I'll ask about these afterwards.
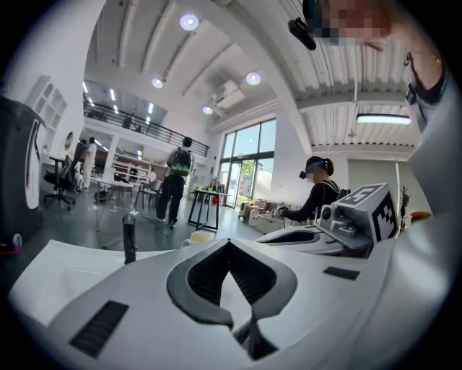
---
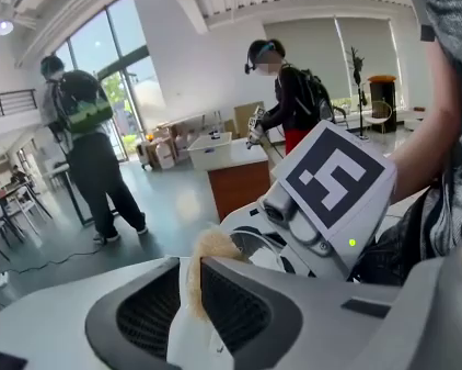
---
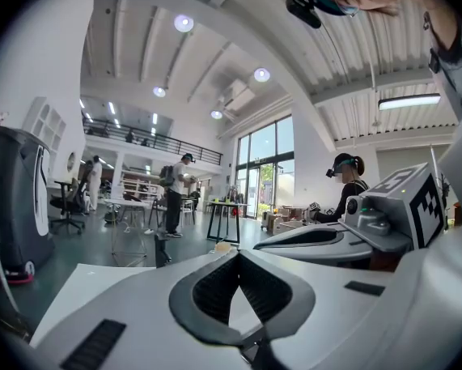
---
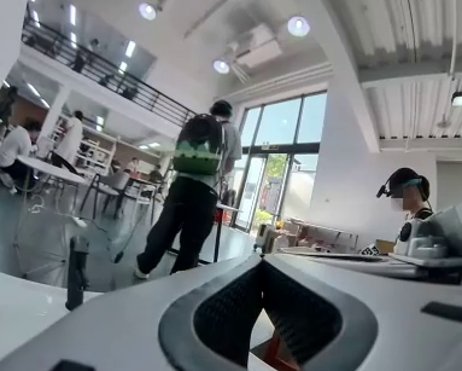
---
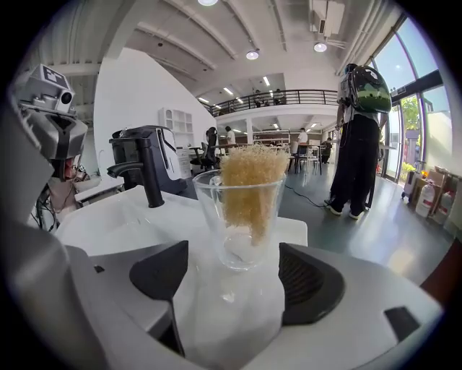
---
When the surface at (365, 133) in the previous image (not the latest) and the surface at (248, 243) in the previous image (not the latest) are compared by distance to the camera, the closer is the surface at (365, 133) in the previous image (not the latest).
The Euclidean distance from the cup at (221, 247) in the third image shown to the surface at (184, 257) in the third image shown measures 123 cm.
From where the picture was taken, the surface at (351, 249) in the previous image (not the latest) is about 270 cm away.
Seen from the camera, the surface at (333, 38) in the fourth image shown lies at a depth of 112 cm.
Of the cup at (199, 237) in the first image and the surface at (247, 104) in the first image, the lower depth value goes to the cup at (199, 237) in the first image.
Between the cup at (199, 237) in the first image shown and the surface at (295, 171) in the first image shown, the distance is 373 cm.
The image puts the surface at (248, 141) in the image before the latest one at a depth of 624 cm.
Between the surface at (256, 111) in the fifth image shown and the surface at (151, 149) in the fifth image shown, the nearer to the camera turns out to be the surface at (151, 149) in the fifth image shown.
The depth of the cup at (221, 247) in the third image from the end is 55 cm.
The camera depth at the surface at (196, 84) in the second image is 308 cm.
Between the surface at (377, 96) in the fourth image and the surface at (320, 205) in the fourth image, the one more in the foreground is the surface at (377, 96) in the fourth image.
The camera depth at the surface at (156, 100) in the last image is 202 cm.
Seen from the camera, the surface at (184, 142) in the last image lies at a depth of 296 cm.
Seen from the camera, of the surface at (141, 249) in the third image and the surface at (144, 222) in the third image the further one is the surface at (144, 222) in the third image.
